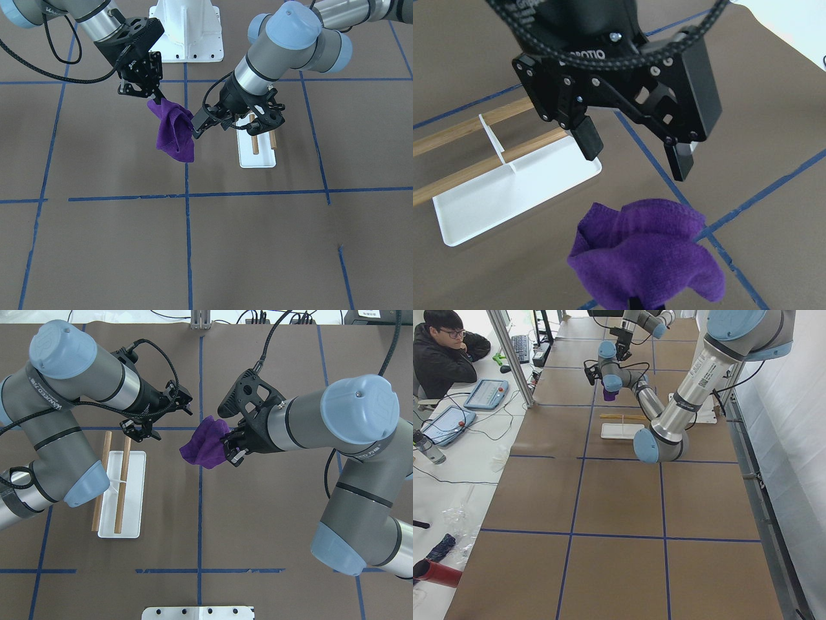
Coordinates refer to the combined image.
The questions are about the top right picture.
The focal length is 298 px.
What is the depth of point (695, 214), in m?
0.163
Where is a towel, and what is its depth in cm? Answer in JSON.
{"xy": [645, 261], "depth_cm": 14.3}
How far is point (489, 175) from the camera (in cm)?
47.3
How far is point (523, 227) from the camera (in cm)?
42.6
